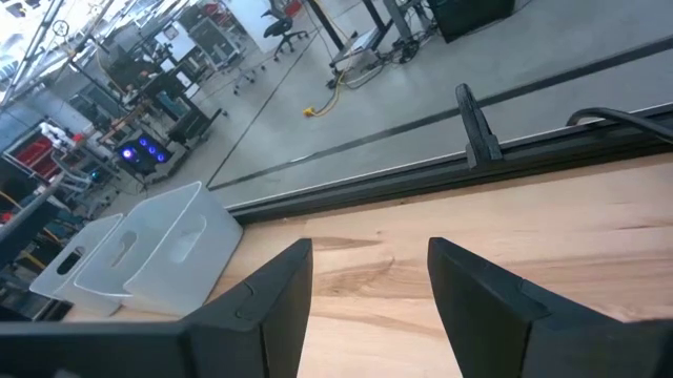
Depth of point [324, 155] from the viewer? 2.337 m
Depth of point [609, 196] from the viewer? 0.197 m
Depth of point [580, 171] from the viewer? 0.218 m
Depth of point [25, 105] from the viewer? 3.492 m
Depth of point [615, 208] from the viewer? 0.190 m
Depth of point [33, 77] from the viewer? 3.481 m
